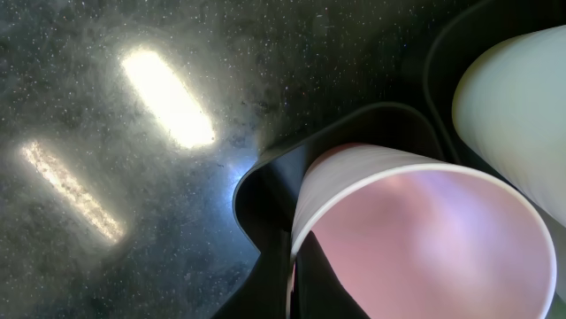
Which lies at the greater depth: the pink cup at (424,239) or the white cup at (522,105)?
pink cup
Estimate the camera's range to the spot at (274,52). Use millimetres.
144
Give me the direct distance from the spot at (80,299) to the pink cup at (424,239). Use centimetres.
21.7
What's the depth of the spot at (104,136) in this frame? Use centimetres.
15.7
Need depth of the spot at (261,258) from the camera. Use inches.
3.1
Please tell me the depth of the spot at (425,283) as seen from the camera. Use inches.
4.8
